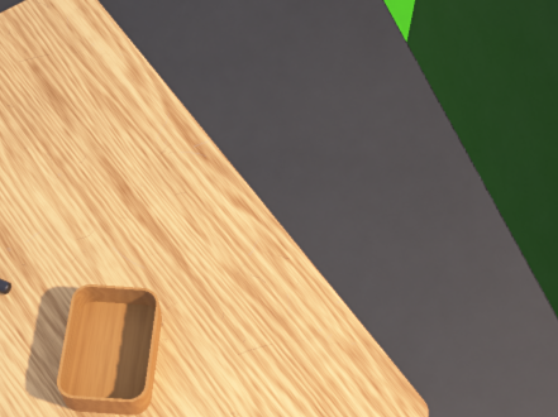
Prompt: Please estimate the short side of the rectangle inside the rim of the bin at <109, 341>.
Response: approx. 5.6 centimetres

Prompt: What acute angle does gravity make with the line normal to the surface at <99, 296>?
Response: approx. 88°

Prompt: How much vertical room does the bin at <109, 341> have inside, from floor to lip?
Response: approx. 2.4 centimetres

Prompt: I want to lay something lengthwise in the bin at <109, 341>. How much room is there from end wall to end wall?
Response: approx. 7.8 centimetres

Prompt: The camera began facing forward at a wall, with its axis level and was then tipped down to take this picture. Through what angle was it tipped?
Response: approx. 60°

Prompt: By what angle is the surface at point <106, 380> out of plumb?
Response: approx. 90°

